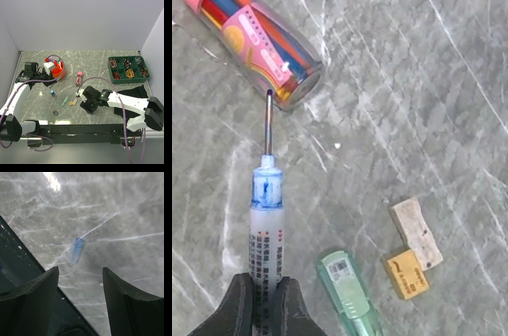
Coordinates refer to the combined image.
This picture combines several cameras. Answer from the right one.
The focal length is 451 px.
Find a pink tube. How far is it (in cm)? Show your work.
Location: (251, 37)
Edge pixels: (222, 42), (262, 4)
Apparent size = sqrt((262 - 222)^2 + (42 - 4)^2) = 55 px
Physical size ≈ 3.8 cm
Depth = focal length * physical size / apparent size = 451 * 3.8 / 55 = 31.2 cm
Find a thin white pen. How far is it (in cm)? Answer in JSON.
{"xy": [267, 232], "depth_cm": 13.6}
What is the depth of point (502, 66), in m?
0.39
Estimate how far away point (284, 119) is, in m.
0.34
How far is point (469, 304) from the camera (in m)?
0.35
